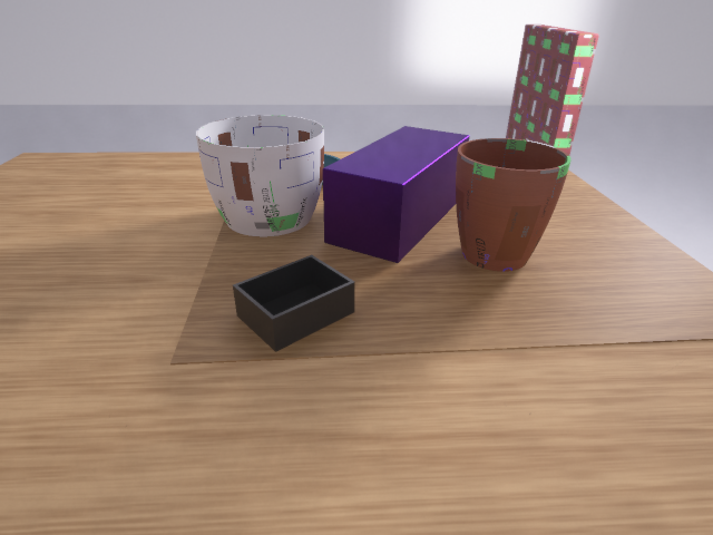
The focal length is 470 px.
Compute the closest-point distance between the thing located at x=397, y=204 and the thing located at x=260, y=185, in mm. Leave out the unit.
24

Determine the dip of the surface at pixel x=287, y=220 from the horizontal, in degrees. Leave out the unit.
71

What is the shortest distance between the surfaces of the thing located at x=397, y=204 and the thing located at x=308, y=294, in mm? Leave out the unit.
72

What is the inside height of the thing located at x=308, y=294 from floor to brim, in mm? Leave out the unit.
27

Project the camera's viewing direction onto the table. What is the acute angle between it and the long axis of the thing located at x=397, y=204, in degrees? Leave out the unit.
29

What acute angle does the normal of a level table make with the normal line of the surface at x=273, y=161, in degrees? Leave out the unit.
89

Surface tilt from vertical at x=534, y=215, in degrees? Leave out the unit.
8

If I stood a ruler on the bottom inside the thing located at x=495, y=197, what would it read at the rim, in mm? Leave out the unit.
100

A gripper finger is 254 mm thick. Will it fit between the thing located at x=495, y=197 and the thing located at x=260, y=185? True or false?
False.

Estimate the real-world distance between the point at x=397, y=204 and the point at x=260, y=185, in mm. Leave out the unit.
137

